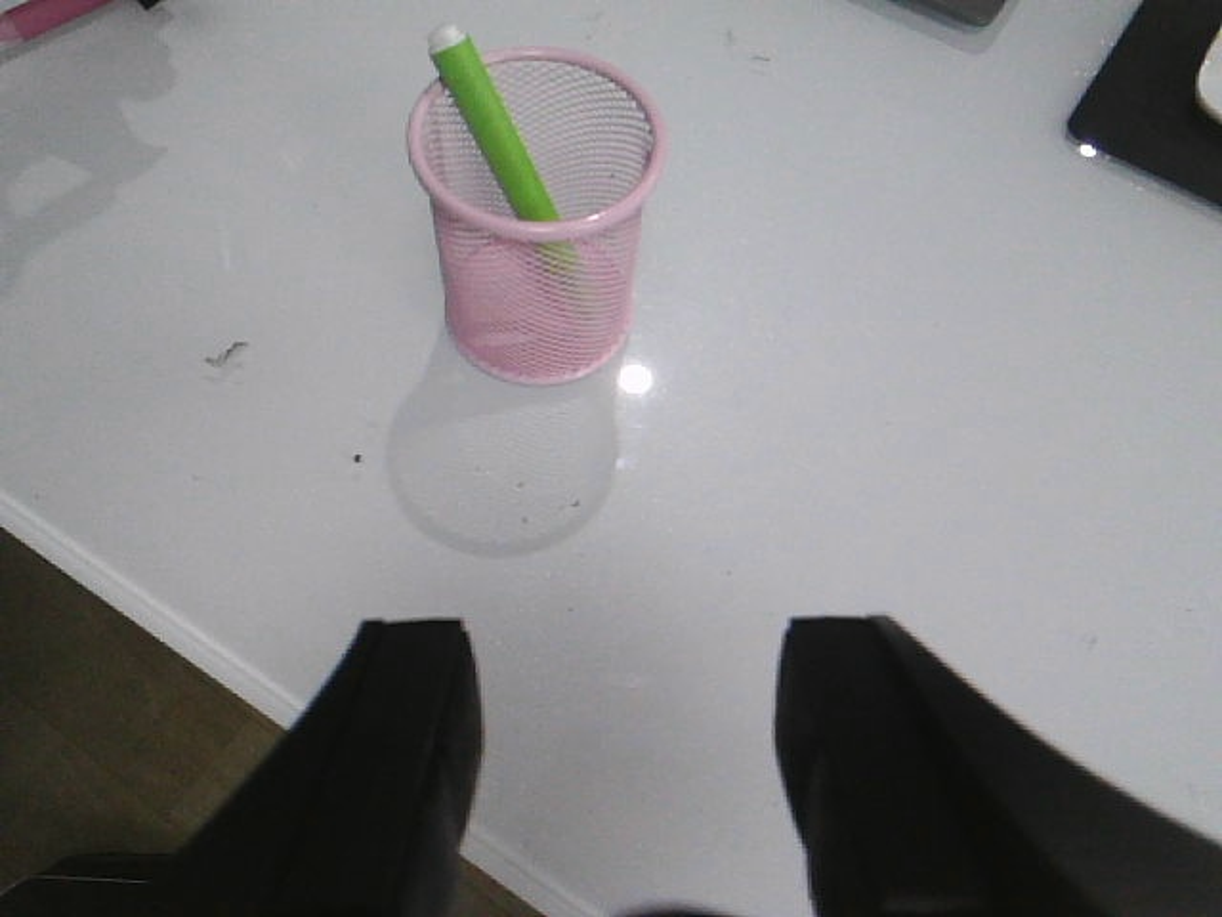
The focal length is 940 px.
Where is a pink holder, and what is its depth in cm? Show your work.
Pixel: (537, 291)
Opposite edges: (514, 49), (589, 371)
Size in the image = √((589 - 514)² + (371 - 49)²) = 331 px
Physical size ≈ 12.5 cm
Distance from the camera = focal length × physical size / size in the image = 940 × 12.5 / 331 = 35.5 cm
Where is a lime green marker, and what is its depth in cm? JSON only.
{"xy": [461, 65], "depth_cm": 32.0}
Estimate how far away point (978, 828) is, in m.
0.077
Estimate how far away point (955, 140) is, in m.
0.477
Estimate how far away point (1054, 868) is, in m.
0.067
